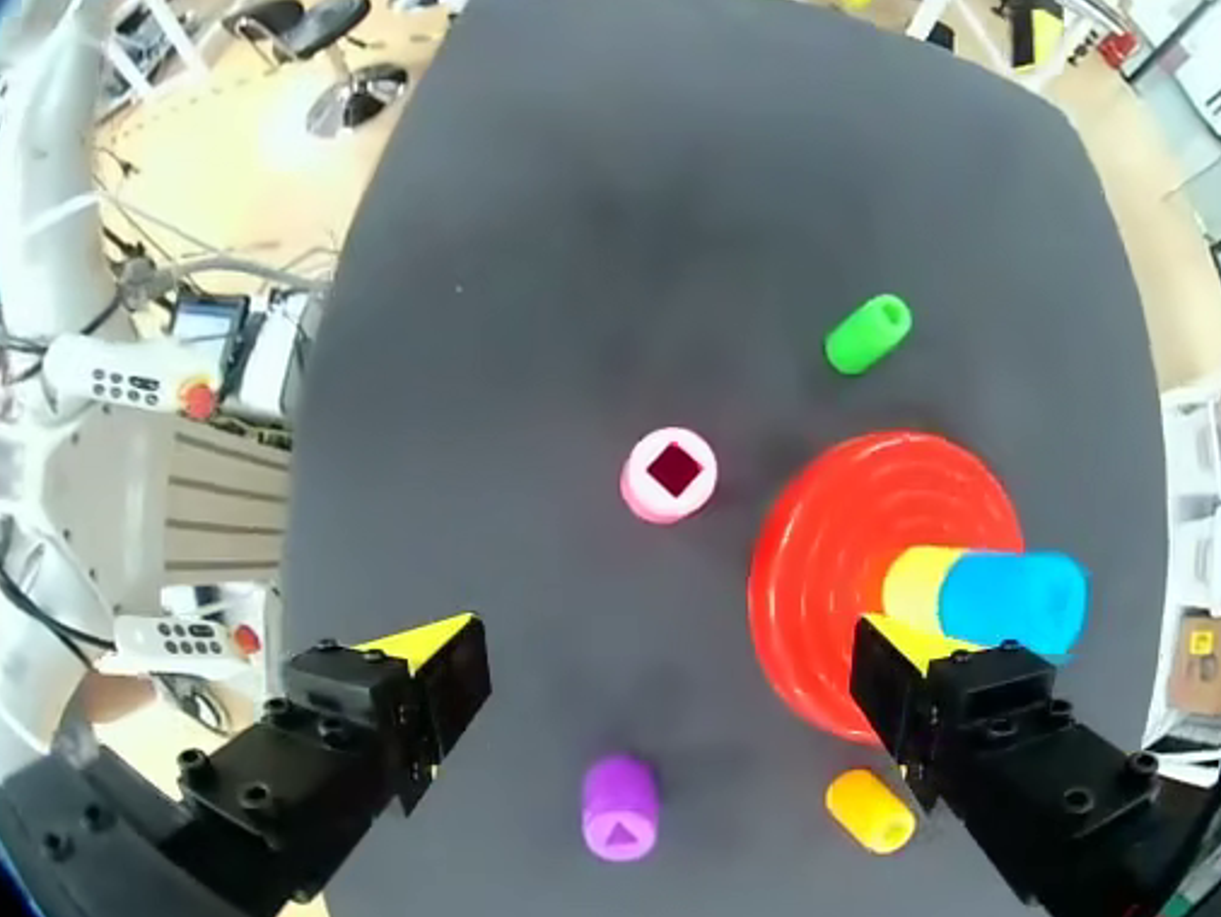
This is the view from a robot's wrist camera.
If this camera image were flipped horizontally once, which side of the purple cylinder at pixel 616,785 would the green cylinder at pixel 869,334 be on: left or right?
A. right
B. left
B
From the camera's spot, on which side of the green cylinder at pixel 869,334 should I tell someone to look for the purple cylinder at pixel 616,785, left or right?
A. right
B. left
B
